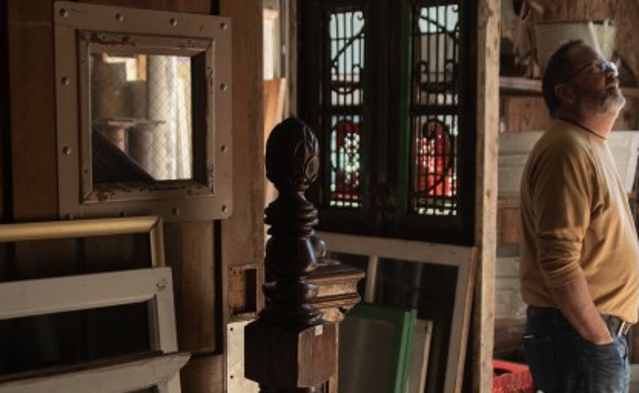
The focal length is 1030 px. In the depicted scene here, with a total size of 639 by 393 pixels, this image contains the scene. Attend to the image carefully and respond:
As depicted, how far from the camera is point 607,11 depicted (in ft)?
17.1

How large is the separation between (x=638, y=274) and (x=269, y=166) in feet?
4.65

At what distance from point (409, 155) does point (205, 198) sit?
2230mm

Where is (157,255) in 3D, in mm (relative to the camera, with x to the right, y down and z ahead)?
(-346, 127, 2208)

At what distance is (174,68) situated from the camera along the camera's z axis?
2.32 metres

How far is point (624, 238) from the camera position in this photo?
3.03 meters

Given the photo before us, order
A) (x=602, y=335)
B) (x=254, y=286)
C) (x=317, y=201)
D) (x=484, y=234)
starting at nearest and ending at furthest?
(x=254, y=286) < (x=602, y=335) < (x=484, y=234) < (x=317, y=201)

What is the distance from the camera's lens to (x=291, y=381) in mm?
2150

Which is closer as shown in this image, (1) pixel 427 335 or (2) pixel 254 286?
(2) pixel 254 286

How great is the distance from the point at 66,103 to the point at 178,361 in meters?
0.56

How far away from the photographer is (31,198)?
2057mm

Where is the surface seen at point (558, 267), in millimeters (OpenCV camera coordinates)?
(686, 205, 2910)

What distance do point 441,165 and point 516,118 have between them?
4.99ft

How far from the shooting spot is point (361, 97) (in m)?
4.63

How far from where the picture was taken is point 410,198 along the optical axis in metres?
4.47

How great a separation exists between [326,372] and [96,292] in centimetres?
52

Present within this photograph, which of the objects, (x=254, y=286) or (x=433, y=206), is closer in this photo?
(x=254, y=286)

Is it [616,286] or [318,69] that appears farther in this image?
[318,69]

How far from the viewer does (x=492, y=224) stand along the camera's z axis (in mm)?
4185

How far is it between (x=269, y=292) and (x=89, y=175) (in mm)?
447

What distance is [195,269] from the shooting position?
2325mm

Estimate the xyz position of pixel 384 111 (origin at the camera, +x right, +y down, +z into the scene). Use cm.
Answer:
(29, -37, 452)

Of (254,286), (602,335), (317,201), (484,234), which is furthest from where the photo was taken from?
(317,201)
